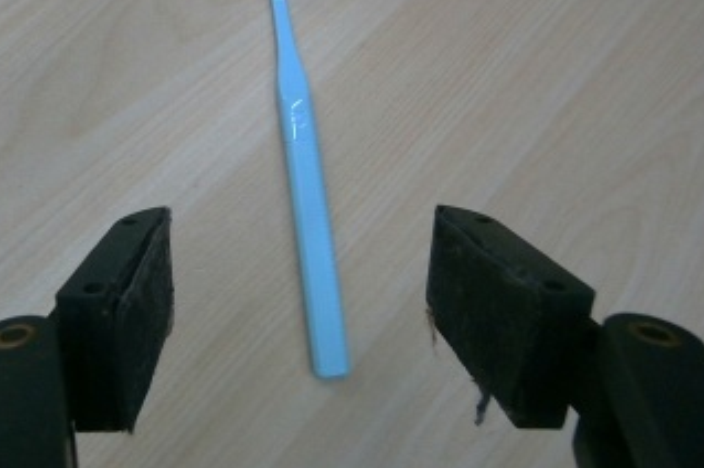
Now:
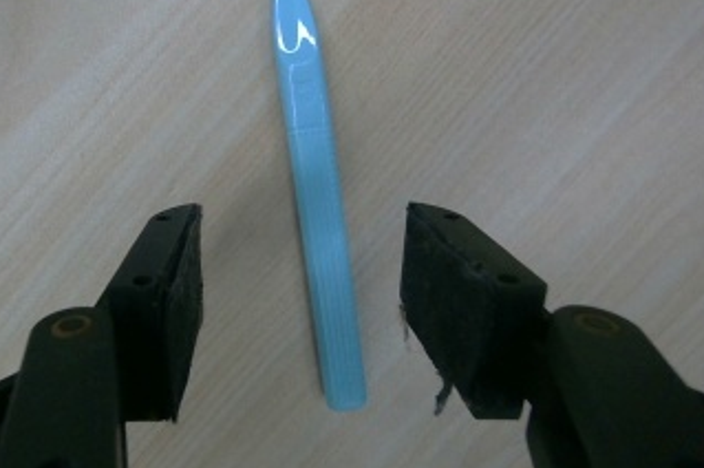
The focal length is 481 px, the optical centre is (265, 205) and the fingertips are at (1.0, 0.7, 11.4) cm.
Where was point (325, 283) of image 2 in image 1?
[314, 267]
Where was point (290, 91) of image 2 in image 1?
[289, 117]
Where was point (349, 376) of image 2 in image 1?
[335, 348]
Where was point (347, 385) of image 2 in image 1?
[333, 356]
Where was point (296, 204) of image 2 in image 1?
[292, 201]
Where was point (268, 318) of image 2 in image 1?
[264, 296]
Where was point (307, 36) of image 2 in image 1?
[301, 85]
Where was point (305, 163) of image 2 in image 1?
[298, 168]
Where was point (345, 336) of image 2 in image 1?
[331, 306]
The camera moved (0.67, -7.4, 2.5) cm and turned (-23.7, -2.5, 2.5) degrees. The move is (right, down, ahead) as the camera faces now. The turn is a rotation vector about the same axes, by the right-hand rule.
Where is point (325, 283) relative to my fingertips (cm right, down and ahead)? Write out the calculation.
In image 1: (314, 267)
Lens distortion: small
Corrected for the turn = (314, 267) rotated by (23.7, 2.5, -2.5) degrees = (336, 61)
Parallax in y = 61 - 283 = -222 px
Pixels from centre = 61 - 205 = -144 px
Depth = (focal length × move down - pixels from centre × move ahead) / parallax = (481 × (-7.4) - (-144) × 2.5) / (-222) = (-3559.4 - (-360)) / (-222) = -3199.4 / (-222) = 14.4 cm
Right of the camera = (x - centre x) × depth / focal length = (325 - 265) × 14.4 / 481 = 1.8 cm
Down from the camera = (y - centre y) × depth / focal length = (283 - 205) × 14.4 / 481 = 2.3 cm
From the fingertips = (right, down, depth) - fingertips = (1.8, 2.3, 14.4) - (1.0, 0.7, 11.4) = (0.8, 1.6, 3.0) cm
Would closing now pinch that exact spot? no
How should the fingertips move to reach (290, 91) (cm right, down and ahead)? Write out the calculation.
In image 1: (289, 117)
Lens distortion: small
Corrected for the turn = (289, 117) rotated by (23.7, 2.5, -2.5) degrees = (307, -123)
Parallax in y = -123 - 91 = -214 px
Pixels from centre = -123 - 205 = -328 px
Depth = (focal length × move down - pixels from centre × move ahead) / parallax = (481 × (-7.4) - (-328) × 2.5) / (-214) = (-3559.4 - (-820)) / (-214) = -2739.4 / (-214) = 12.8 cm
Right of the camera = (x - centre x) × depth / focal length = (290 - 265) × 12.8 / 481 = 0.7 cm
Down from the camera = (y - centre y) × depth / focal length = (91 - 205) × 12.8 / 481 = -3.0 cm
From the fingertips = (right, down, depth) - fingertips = (0.7, -3.0, 12.8) - (1.0, 0.7, 11.4) = (-0.3, -3.7, 1.4) cm
Would closing now pinch that exact spot? no
